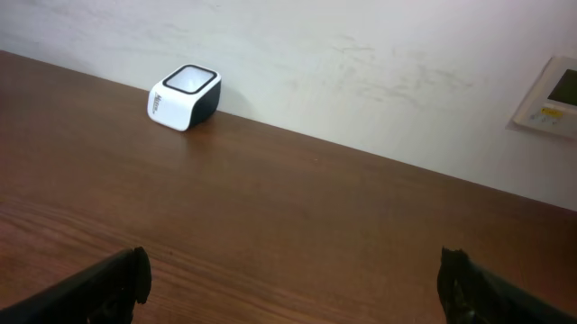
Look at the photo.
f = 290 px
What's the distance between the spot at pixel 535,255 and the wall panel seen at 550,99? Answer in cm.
27.6

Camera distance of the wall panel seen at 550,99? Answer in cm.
51.0

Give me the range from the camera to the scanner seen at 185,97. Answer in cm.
50.1

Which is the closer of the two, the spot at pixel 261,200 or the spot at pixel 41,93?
spot at pixel 261,200

